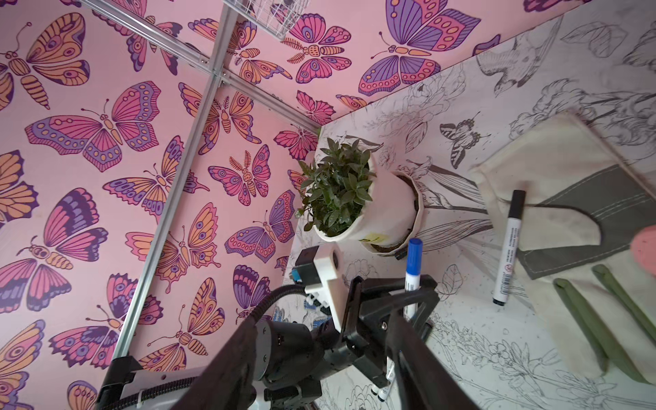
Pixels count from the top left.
Operator: What's the distance from my viewpoint to the surface at 477,364?
[a] 0.30 m
[b] 0.57 m
[c] 0.15 m
Robot: a
Operator: From where this photo was taken, how far away is the surface at 95,208?
[a] 1.05 m
[b] 0.60 m
[c] 1.83 m
[d] 0.35 m
Robot: b
Operator: Between the surface at 278,217 and the surface at 84,240, which is at greater depth?
[a] the surface at 84,240
[b] the surface at 278,217
Robot: b
Operator: The surface at 68,154 is how far from the camera?
[a] 1.85 m
[b] 1.26 m
[c] 0.85 m
[d] 0.58 m
Robot: d
Operator: Tell me how far into the scene the surface at 148,338 sits, measured from the camera.
[a] 0.30 m
[b] 0.67 m
Robot: b
Operator: What's the camera depth reading for the surface at 283,94?
[a] 1.31 m
[b] 0.78 m
[c] 0.27 m
[d] 0.46 m
Robot: b
Operator: Let me check the distance from the surface at 68,154 to the surface at 95,208.
[a] 0.07 m
[b] 0.04 m
[c] 0.14 m
Robot: c
